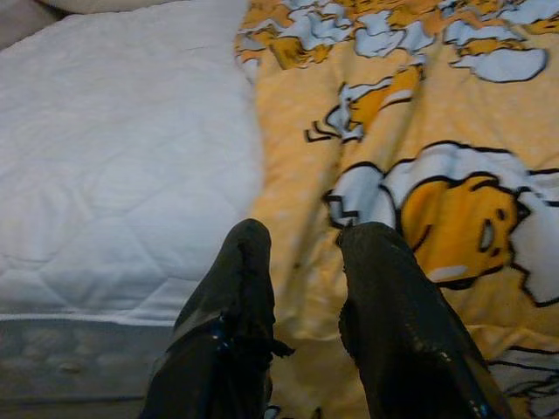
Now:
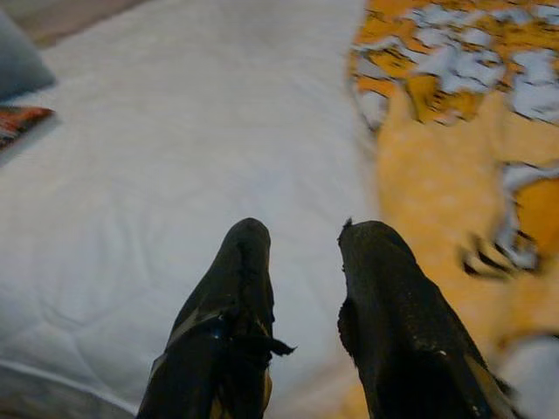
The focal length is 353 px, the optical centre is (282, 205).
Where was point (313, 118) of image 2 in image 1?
[209, 87]
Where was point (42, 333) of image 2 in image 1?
[10, 277]
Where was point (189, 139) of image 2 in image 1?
[109, 120]
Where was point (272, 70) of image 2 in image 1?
[173, 61]
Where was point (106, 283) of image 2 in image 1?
[58, 226]
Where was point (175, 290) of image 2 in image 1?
[115, 216]
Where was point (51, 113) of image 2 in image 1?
out of view
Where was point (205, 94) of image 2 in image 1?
[117, 88]
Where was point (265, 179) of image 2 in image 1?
[174, 133]
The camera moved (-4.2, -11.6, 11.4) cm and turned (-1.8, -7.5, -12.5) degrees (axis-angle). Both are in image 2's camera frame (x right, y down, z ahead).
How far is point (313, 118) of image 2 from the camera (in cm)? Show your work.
Same point in image 1: (209, 87)
Lens distortion: small
Corrected for the turn = (209, 87) rotated by (1.8, 7.5, 12.5) degrees = (283, 68)
Shift in y = 68 - 118 = -50 px
Pixels from centre = 68 - 205 = -137 px
Depth = (focal length * move down - pixels from centre * move ahead) / shift = (353 * (-11.6) - (-137) * 11.4) / (-50) = (-4094.8 - (-1561.8)) / (-50) = -2533 / (-50) = 50.7 cm
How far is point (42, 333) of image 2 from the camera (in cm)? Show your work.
Same point in image 1: (10, 277)
Lens distortion: small
Corrected for the turn = (10, 277) rotated by (1.8, 7.5, 12.5) degrees = (71, 210)
Shift in y = 210 - 333 = -123 px
Pixels from centre = 210 - 205 = 5 px
Depth = (focal length * move down - pixels from centre * move ahead) / shift = (353 * (-11.6) - 5 * 11.4) / (-123) = (-4094.8 - 57) / (-123) = -4151.8 / (-123) = 33.8 cm
